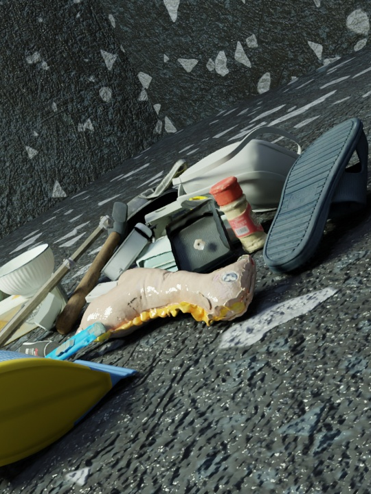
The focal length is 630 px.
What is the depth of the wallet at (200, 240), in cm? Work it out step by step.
Edge pixels: (189, 210), (211, 271)
Actual size ≈ 9.6 cm
Size in the image = √((211 - 189)² + (271 - 210)²) = 65 px
Distance = focal length · actual size / size in the image = 630 · 9.6 / 65 = 93.0 cm
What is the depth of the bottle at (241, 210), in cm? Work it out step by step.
Edge pixels: (221, 180), (258, 250)
Actual size ≈ 11.1 cm
Size in the image = √((258 - 221)² + (250 - 180)²) = 79 px
Distance = focal length · actual size / size in the image = 630 · 11.1 / 79 = 88.5 cm
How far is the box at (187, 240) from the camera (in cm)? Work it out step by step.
Edge pixels: (135, 265), (222, 223)
Actual size ≈ 15.2 cm
Size in the image = √((222 - 135)² + (265 - 223)²) = 97 px
Distance = focal length · actual size / size in the image = 630 · 15.2 / 97 = 98.7 cm
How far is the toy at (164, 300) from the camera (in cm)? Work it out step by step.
Edge pixels: (85, 310), (254, 285)
Actual size ≈ 21.3 cm
Size in the image = √((254 - 85)² + (310 - 285)²) = 171 px
Distance = focal length · actual size / size in the image = 630 · 21.3 / 171 = 78.5 cm
